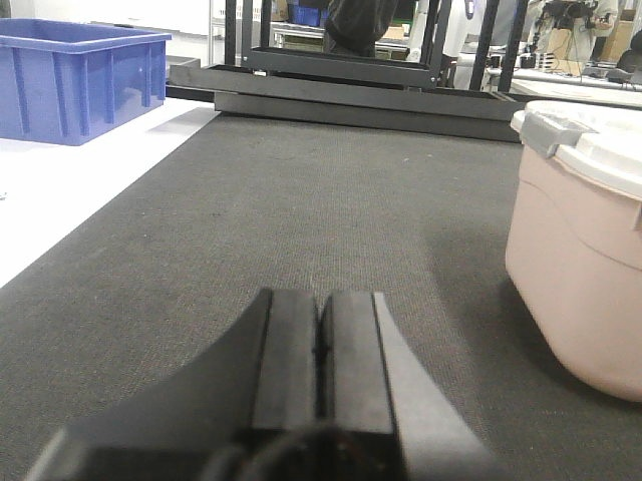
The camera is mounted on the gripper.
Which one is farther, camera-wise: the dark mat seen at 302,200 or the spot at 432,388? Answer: the dark mat seen at 302,200
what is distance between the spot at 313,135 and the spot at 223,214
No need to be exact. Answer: 42 centimetres
